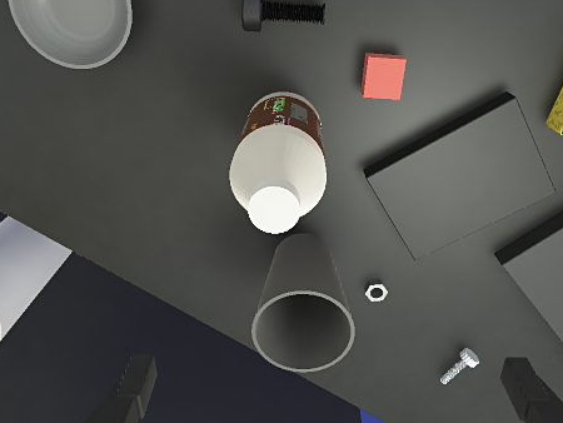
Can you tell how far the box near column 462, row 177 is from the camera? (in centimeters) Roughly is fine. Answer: 42
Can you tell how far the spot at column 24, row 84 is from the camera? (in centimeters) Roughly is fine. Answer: 42
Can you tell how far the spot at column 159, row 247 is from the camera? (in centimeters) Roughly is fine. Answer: 48
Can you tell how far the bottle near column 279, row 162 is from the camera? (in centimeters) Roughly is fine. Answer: 30
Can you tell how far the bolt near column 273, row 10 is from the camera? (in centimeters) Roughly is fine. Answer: 37
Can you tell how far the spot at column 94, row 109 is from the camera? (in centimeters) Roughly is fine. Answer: 43
